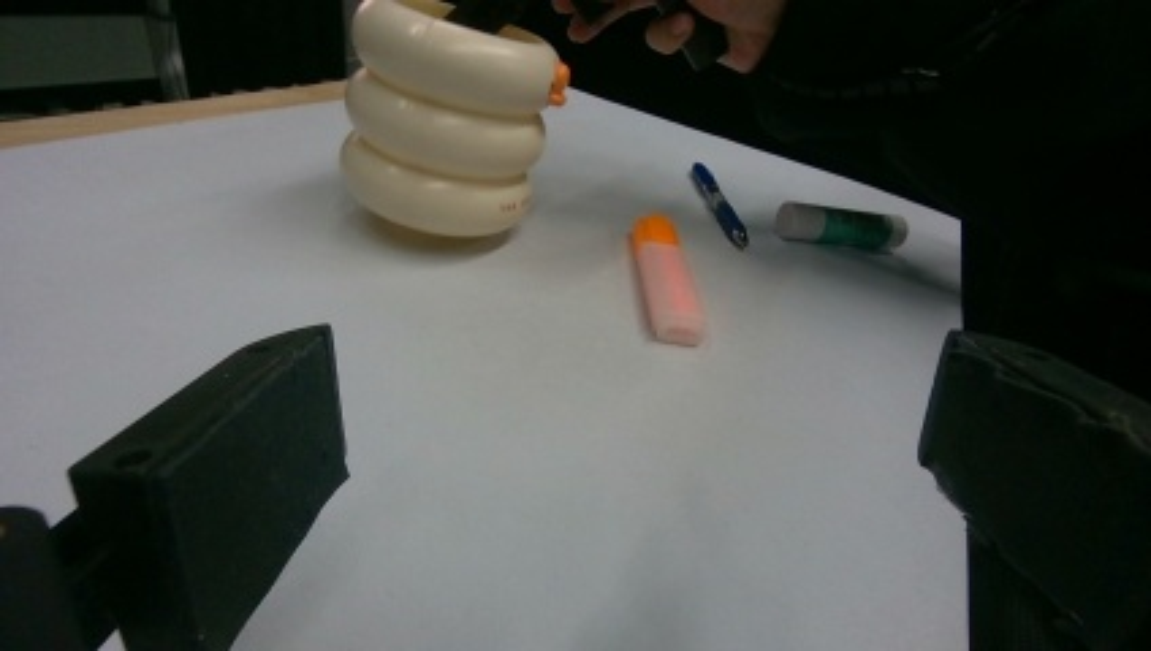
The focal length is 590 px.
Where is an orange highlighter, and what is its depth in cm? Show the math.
Pixel: (666, 280)
Endpoints: (638, 290), (690, 275)
Apparent size = √((690 − 638)² + (290 − 275)²) = 54 px
Real size ≈ 2.9 cm
Depth = focal length × real size / apparent size = 590 × 2.9 / 54 = 31.7 cm
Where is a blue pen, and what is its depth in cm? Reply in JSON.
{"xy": [718, 204], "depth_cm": 43.5}
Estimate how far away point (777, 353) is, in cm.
29.7
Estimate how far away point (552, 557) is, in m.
0.180
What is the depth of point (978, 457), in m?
0.076
